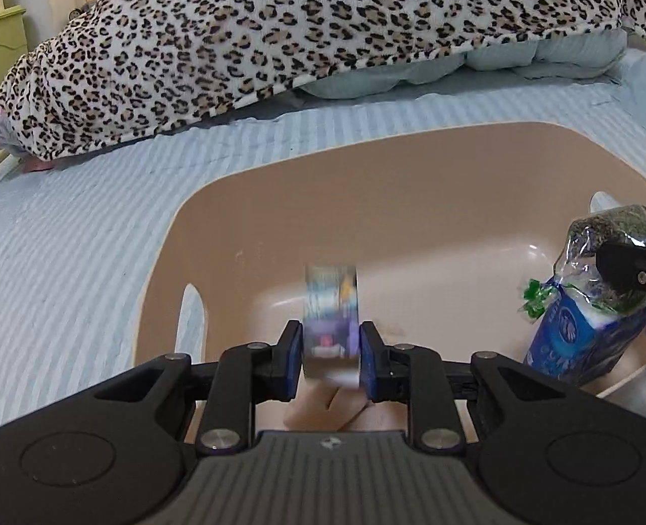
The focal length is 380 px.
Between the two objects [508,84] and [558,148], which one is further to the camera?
[508,84]

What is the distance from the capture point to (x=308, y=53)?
514 millimetres

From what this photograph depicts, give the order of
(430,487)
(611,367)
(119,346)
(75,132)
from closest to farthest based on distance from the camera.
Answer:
(430,487) < (611,367) < (119,346) < (75,132)

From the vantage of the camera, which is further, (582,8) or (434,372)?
(582,8)

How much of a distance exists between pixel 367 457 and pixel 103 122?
0.720 metres

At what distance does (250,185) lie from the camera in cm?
24.9

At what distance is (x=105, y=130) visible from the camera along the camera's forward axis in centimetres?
58.6

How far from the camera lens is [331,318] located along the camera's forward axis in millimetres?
142

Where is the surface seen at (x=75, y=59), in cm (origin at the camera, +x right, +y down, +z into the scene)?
(-48.1, -37.9, 52.5)

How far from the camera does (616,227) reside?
0.455 feet

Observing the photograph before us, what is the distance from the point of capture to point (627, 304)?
5.24 inches

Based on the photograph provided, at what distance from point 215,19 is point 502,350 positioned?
22.41 inches

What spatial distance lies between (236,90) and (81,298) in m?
0.398

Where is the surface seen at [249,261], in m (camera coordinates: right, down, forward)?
(-0.056, -0.001, 0.283)

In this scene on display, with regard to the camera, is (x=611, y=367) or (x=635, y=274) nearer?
(x=635, y=274)

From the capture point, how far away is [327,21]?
18.74 inches

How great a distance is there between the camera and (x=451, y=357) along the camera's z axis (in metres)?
0.242

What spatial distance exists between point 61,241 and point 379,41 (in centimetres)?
54.8

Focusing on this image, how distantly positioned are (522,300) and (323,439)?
0.818ft

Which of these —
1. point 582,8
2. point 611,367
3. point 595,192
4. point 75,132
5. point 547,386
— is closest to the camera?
point 547,386

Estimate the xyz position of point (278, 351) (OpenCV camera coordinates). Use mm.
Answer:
(-13, 27, 109)

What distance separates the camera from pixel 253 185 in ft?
0.819

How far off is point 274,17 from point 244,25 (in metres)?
0.048
